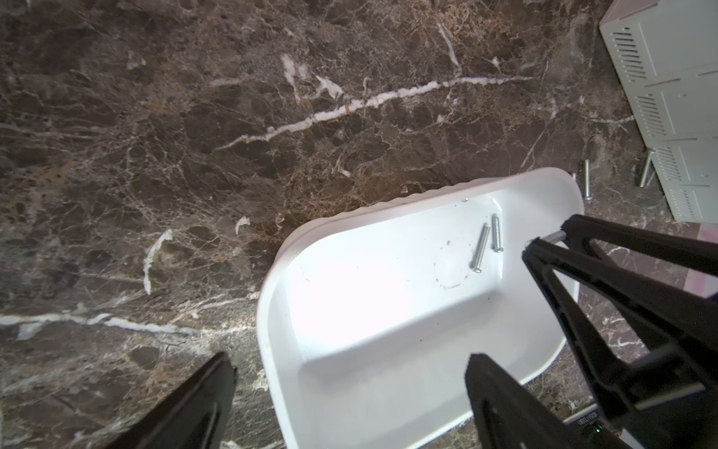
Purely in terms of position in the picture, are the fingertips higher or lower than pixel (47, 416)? higher
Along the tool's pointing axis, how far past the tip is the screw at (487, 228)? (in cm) 15.3 centimeters
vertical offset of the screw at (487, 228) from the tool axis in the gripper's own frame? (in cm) down 2.6 centimeters
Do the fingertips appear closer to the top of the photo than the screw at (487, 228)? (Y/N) N
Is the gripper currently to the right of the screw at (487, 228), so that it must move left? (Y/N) N
